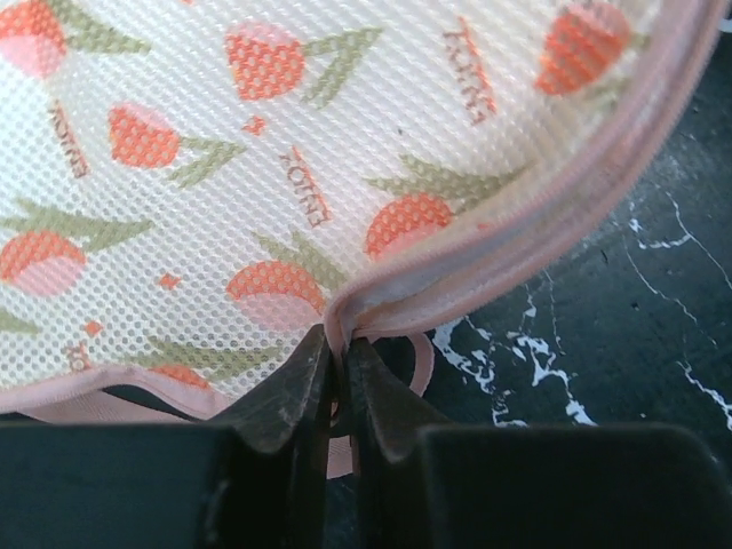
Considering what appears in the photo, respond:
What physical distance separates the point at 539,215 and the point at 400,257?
0.035 meters

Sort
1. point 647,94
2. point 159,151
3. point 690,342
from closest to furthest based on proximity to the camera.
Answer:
1. point 647,94
2. point 159,151
3. point 690,342

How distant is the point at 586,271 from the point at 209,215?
126 millimetres

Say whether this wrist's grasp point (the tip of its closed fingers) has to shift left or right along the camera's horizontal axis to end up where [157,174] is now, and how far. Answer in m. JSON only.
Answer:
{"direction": "left", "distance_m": 0.052}

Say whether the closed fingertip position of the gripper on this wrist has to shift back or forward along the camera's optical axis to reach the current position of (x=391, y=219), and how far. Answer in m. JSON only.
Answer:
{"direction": "back", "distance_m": 0.018}

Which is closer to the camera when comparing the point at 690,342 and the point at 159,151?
the point at 159,151

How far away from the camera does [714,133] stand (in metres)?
0.159

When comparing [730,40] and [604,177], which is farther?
[730,40]

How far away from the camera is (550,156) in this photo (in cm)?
11.9

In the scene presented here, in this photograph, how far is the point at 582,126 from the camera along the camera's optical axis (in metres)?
0.116

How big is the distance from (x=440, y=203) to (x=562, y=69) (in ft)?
0.135

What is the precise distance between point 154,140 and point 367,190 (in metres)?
0.062

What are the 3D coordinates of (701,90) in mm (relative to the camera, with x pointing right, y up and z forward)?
(104, 57, 157)

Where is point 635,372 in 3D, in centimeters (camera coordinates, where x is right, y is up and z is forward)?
(9.6, -3.5, 17.9)

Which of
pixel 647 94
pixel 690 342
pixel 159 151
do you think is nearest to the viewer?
pixel 647 94

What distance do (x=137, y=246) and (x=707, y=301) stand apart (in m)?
0.186

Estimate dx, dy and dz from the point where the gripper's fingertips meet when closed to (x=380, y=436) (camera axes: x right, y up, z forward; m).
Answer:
(0.010, -0.003, -0.079)

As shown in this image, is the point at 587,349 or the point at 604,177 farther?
the point at 587,349

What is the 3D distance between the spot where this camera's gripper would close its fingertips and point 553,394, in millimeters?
88

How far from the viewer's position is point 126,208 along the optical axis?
0.468ft

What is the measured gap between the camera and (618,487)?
32mm

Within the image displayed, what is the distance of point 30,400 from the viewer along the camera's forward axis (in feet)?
0.501

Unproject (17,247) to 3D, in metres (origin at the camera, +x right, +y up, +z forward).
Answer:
(-0.107, 0.008, 0.147)

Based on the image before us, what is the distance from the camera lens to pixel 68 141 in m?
0.139

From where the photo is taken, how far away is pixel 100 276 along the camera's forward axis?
14.8 cm

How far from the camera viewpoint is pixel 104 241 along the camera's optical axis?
14.5cm

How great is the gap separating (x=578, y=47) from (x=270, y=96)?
0.075 meters
